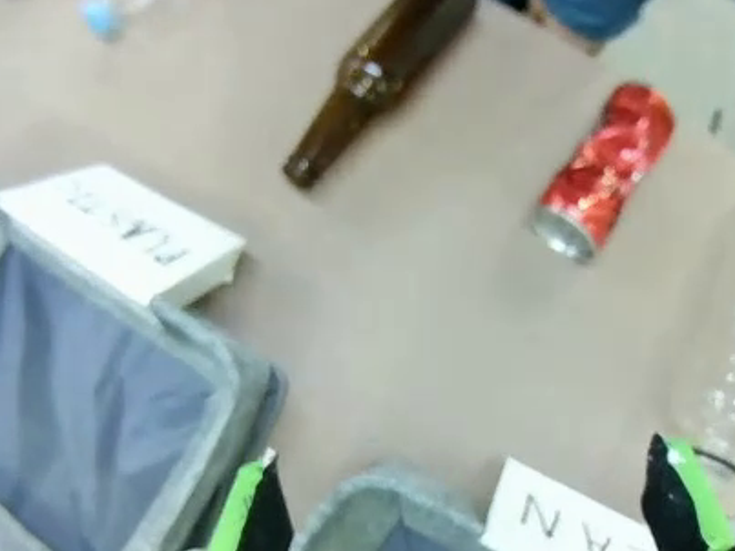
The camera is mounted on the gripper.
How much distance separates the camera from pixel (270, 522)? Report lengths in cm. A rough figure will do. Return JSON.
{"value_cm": 13}
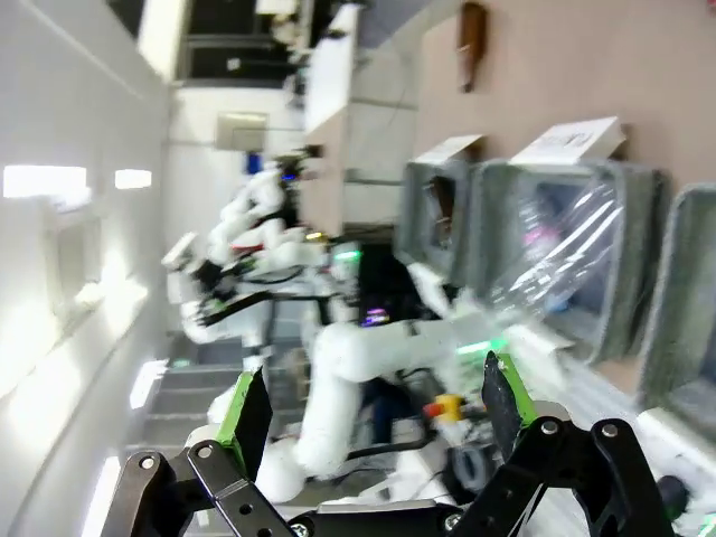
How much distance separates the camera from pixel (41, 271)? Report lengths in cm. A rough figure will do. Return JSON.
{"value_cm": 191}
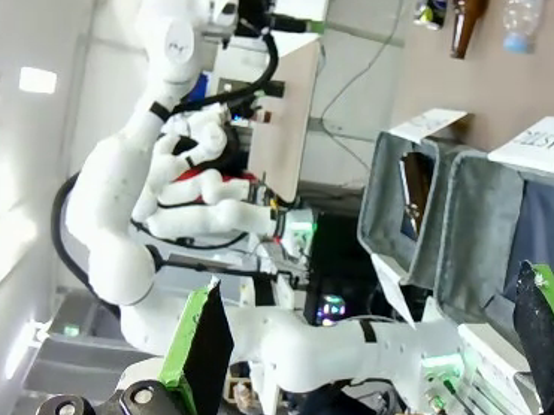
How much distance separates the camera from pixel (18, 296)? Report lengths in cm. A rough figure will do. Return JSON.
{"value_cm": 398}
